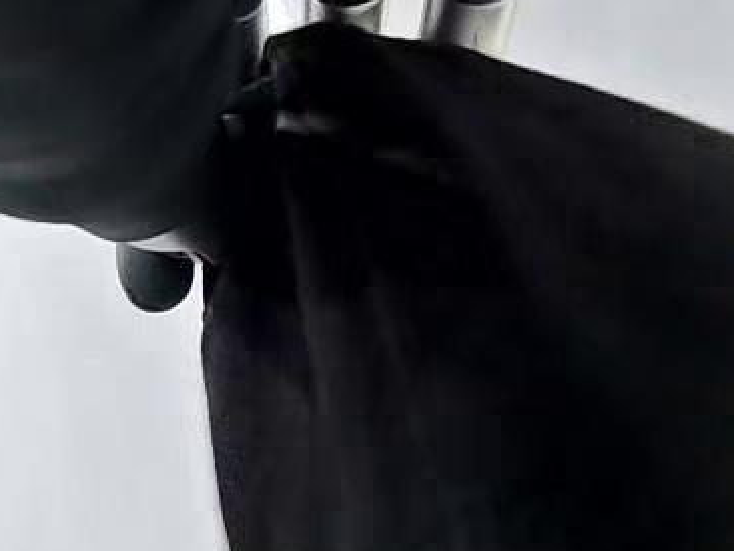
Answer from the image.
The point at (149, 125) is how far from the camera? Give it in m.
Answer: The camera is 0.066 meters from the point at (149, 125).
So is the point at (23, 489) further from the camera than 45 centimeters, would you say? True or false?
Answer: true
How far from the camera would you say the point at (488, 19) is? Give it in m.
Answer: Estimated at 0.112 meters.
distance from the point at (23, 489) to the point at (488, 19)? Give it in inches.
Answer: They're about 27.9 inches apart.
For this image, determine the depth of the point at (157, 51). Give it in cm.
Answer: The depth is 6.0 centimeters.
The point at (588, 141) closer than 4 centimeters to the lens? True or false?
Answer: false
